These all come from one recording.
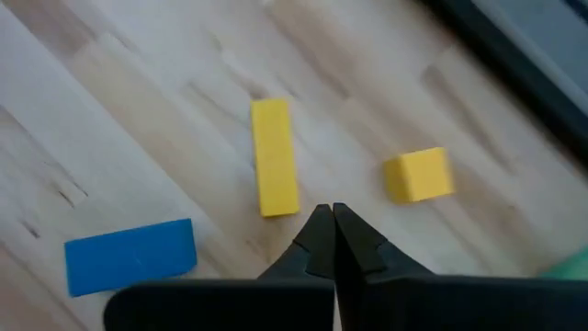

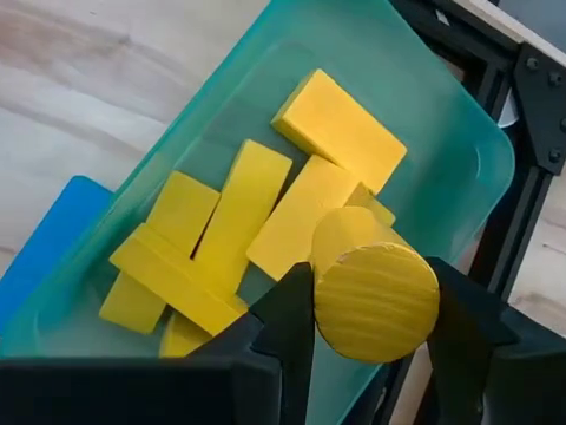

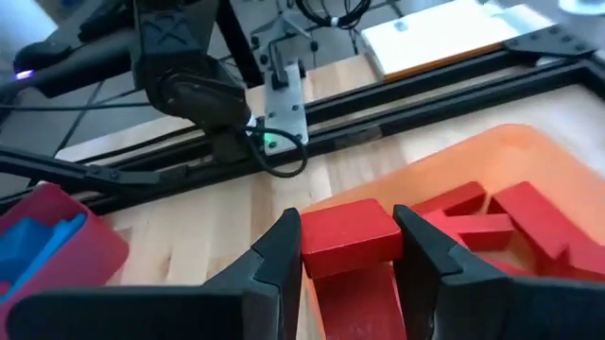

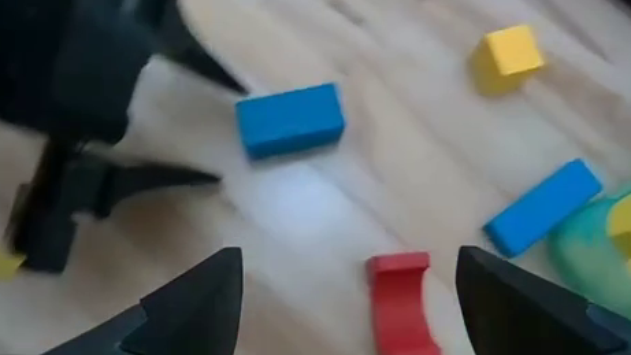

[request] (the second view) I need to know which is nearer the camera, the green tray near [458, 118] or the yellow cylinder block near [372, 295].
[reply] The yellow cylinder block is closer.
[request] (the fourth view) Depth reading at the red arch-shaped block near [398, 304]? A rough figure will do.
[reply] Maybe 254 mm.
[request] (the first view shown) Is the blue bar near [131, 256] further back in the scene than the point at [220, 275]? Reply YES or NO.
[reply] NO
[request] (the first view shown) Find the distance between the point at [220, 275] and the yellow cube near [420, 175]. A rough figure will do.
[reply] The distance is about 141 mm.
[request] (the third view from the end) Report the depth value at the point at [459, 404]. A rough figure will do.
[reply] It's 71 mm away.
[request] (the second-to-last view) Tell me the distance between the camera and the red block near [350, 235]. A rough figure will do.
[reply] It's roughly 87 mm from the lens.
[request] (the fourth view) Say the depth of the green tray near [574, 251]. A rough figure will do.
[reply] Close to 258 mm.
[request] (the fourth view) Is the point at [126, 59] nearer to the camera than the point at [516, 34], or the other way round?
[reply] It's the point at [126, 59].
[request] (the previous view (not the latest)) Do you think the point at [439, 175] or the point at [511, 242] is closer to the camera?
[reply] Looks like the point at [511, 242].
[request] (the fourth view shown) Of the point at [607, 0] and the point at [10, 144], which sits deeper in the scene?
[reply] The point at [607, 0] lies farther out.
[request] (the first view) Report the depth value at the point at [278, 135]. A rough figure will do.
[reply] Somewhere near 194 mm.
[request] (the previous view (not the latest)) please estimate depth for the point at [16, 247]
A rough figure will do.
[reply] Depth: 307 mm.
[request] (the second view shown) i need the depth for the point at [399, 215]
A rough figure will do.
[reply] The camera is 216 mm from the point at [399, 215].
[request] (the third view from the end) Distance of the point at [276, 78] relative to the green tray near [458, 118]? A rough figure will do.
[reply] Roughly 93 mm.
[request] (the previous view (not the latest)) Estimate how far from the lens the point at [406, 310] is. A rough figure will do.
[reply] It's 79 mm away.
